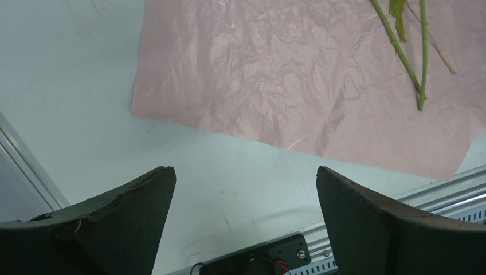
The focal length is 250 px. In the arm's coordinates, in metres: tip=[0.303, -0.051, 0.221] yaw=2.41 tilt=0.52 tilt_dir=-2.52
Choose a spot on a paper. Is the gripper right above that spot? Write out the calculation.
Paper: at (277, 73)
Spot straight below the gripper: (228, 99)
Gap right in the image: about 0.066 m
Gap up in the image: about 0.034 m
Image right, in the arm's axes = (cos(yaw), sin(yaw)) = (cos(2.41), sin(2.41)) = (-0.744, 0.668)
Image up, in the arm's axes = (-sin(yaw), cos(yaw)) = (-0.668, -0.744)
Move = gap right * image right + gap up * image up = 0.066 * (-0.744, 0.668) + 0.034 * (-0.668, -0.744) = (-0.072, 0.019) m
Target = tip + move = (0.303, -0.051) + (-0.072, 0.019) = (0.231, -0.032) m
Distance to move = sqrt((-0.072)^2 + 0.019^2) = 0.074 m
Lined up (within 0.02 m)? 0.074 >= 0.02, so no
